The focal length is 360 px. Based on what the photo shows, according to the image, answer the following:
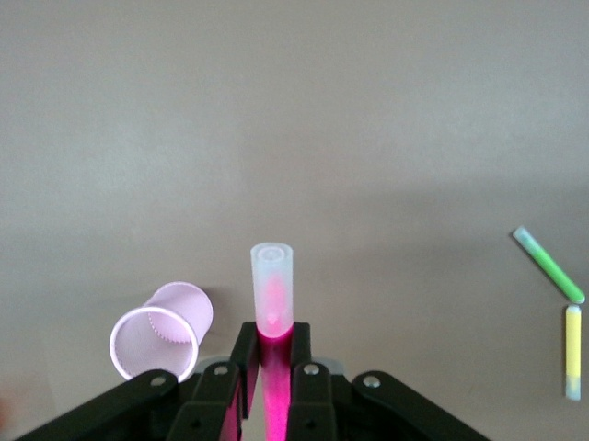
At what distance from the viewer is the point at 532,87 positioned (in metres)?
0.436

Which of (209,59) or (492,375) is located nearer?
(209,59)

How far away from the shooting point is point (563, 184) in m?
0.455

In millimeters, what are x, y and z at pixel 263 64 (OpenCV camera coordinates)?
(-40, -190, 422)

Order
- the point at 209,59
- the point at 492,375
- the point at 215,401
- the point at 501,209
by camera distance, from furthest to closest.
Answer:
the point at 492,375 > the point at 501,209 > the point at 209,59 > the point at 215,401

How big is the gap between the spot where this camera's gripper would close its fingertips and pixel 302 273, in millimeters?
296

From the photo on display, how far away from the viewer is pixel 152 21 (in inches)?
16.19

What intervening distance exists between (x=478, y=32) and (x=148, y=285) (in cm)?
51.4

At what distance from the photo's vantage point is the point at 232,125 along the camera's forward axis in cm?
43.1

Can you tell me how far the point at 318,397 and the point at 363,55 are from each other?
1.361 feet

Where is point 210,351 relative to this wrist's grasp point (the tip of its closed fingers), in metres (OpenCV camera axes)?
(-0.105, 0.107, 0.308)

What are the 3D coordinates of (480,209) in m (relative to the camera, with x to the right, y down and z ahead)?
(0.236, -0.019, 0.457)

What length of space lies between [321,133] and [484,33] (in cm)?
22.9

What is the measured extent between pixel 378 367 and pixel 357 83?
1.218ft

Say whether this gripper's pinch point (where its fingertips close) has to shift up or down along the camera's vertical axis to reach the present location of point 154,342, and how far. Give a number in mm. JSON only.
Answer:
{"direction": "down", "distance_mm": 86}

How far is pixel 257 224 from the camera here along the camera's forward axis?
0.450 meters

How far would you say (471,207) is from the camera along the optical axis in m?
0.456

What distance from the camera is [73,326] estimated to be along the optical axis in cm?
46.3

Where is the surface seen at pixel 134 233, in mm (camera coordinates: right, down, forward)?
(-205, 12, 448)

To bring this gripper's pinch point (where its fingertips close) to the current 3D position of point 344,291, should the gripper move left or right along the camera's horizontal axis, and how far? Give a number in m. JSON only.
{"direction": "right", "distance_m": 0.072}

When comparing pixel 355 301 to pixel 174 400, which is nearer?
pixel 174 400

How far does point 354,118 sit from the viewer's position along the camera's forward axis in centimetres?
43.4

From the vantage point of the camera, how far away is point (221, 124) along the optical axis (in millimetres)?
431

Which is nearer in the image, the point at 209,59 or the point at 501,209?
the point at 209,59

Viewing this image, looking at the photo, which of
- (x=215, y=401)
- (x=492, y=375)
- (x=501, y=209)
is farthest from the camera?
(x=492, y=375)

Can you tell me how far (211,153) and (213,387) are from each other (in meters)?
0.363

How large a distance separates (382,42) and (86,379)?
0.575 metres
